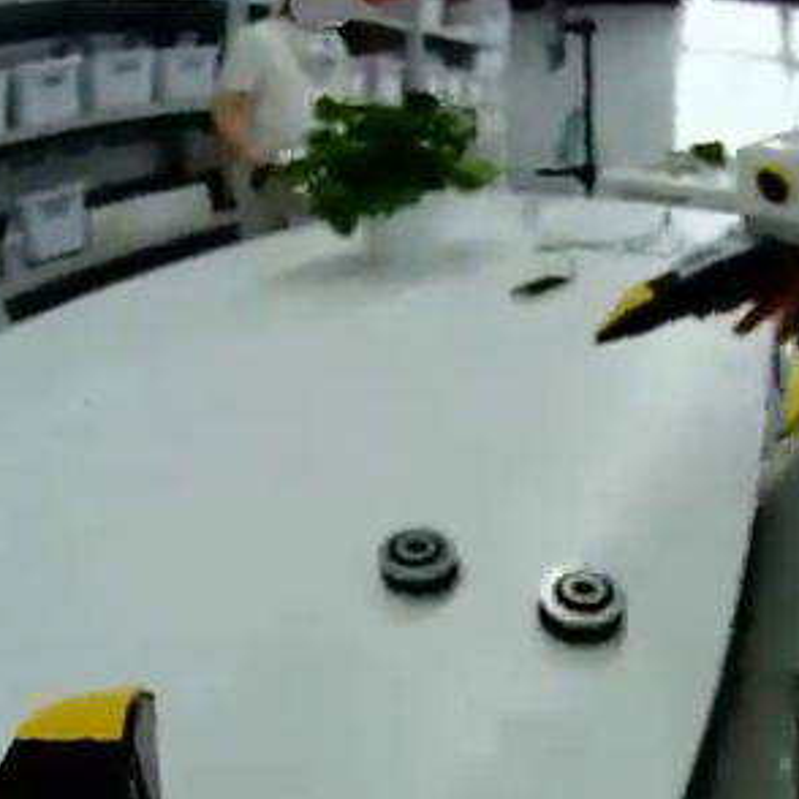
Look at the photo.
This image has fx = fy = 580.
Is the small metal wheel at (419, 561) narrow enough for gripper fingers that max out at 10 cm? Return a boolean.
Answer:
True
Judging by the image, which way, down or up, should the leafy plant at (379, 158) go to reach the small metal wheel?
Answer:
down
If the small metal wheel is the reference, is the leafy plant farther from the camera or closer?
Answer:
farther
